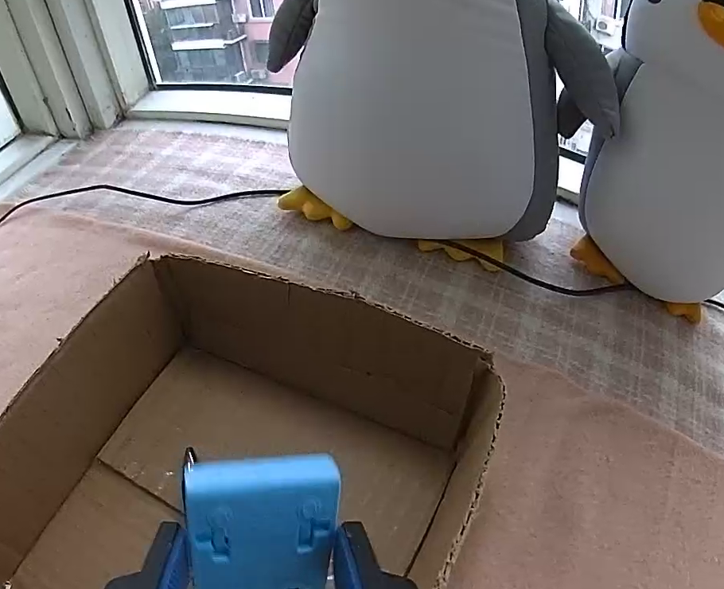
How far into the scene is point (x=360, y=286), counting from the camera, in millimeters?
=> 295 mm
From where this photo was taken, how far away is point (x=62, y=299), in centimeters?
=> 28.9 cm
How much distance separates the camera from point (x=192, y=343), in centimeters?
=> 24.8 cm
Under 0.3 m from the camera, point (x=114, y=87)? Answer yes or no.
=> no
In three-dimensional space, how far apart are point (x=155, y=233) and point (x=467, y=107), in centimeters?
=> 22.6 cm
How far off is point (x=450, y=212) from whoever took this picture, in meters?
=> 0.291 m
